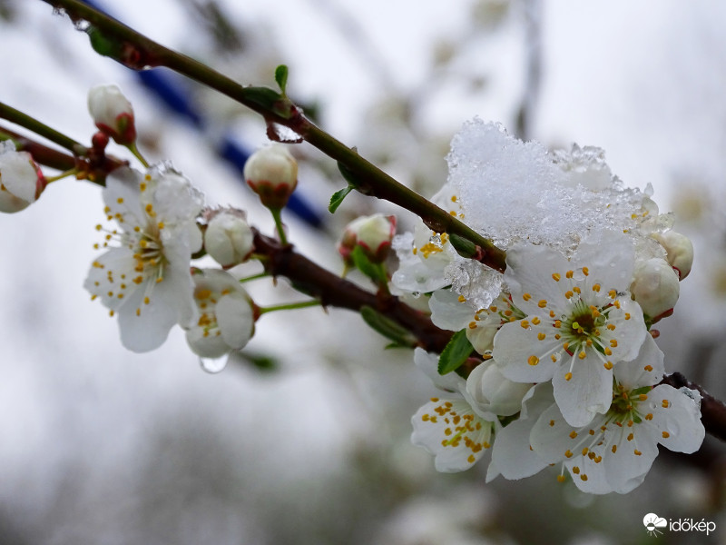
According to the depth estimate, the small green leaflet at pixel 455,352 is 126mm from the camera.
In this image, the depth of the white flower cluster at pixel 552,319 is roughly 128mm.
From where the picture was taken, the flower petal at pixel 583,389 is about 123mm away.
